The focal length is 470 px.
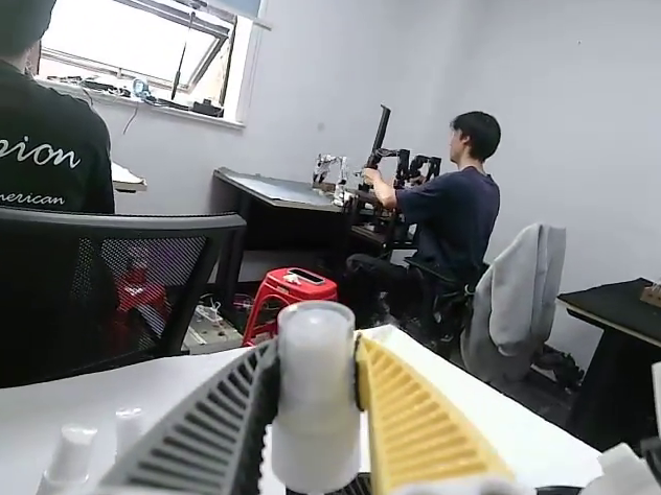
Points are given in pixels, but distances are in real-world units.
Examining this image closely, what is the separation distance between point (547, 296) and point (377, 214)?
85.7 centimetres

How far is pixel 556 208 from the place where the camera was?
2.530 meters

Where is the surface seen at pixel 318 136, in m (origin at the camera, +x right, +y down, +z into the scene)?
(-0.070, -0.647, 2.739)

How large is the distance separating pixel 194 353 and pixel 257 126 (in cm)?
120.9

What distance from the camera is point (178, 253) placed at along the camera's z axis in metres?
0.628

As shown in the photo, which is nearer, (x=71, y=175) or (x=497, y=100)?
(x=71, y=175)

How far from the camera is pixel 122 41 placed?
2.136m

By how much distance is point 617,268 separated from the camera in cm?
231.0

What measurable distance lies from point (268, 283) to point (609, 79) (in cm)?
195.1

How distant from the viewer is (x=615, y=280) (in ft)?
7.601

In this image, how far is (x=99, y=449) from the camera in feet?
1.442

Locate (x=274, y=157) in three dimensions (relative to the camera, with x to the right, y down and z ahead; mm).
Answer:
(-306, -495, 2581)

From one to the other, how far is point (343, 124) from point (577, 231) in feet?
4.675

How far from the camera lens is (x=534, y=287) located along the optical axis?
168.2 cm

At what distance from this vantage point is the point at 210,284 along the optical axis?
96.10 inches

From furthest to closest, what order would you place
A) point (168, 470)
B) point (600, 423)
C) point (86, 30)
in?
point (86, 30) > point (600, 423) > point (168, 470)

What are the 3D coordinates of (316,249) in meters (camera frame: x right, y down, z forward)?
(-0.080, 0.009, 2.666)

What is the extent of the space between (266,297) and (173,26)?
1.377m

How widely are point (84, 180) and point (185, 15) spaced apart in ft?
5.553

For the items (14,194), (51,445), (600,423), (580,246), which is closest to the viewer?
(51,445)

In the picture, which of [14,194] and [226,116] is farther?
[226,116]

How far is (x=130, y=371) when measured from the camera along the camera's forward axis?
563 millimetres

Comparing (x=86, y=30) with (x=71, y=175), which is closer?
(x=71, y=175)
